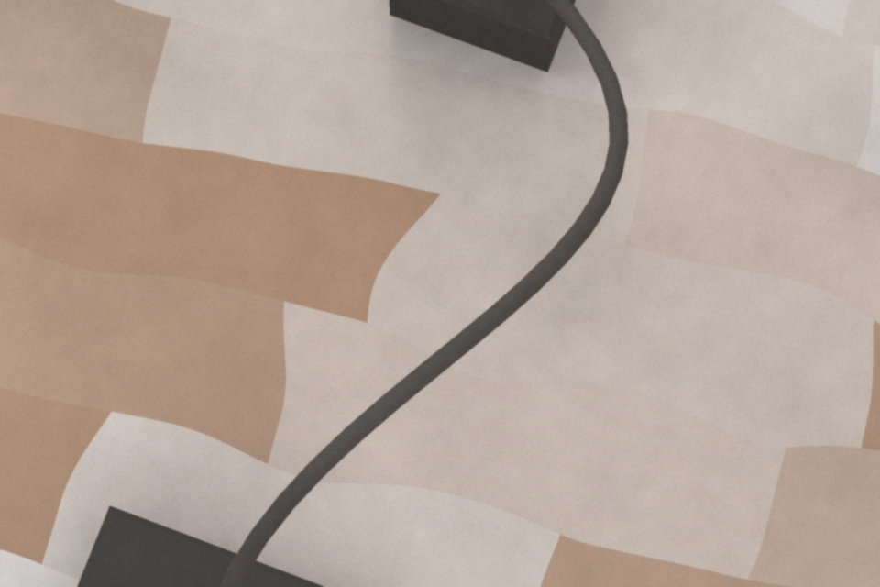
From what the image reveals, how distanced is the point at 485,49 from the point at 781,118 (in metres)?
0.103

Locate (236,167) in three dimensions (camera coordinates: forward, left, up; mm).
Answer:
(1205, 68, 43)

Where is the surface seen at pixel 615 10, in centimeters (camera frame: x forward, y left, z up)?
(121.7, -6.0, 9.6)

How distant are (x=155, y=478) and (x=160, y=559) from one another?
1.83 inches

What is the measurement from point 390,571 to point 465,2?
18.9cm

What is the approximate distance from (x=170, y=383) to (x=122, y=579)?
0.079m

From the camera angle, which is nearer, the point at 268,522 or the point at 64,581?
the point at 268,522

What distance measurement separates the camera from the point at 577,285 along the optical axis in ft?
3.924

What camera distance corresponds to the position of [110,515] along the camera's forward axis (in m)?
1.145

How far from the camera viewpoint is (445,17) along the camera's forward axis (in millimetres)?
1193

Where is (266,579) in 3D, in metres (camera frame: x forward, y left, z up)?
(1.140, 0.055, -0.091)

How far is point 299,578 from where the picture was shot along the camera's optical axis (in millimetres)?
1142

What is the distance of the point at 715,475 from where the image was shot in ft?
3.879

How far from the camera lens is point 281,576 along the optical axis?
3.742ft

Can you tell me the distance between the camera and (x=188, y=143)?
3.958 feet

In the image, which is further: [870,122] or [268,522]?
[870,122]

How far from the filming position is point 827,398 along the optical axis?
118.8 cm

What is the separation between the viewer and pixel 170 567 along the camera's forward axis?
3.744ft

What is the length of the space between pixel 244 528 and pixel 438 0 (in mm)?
186

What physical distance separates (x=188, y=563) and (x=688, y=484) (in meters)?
0.169
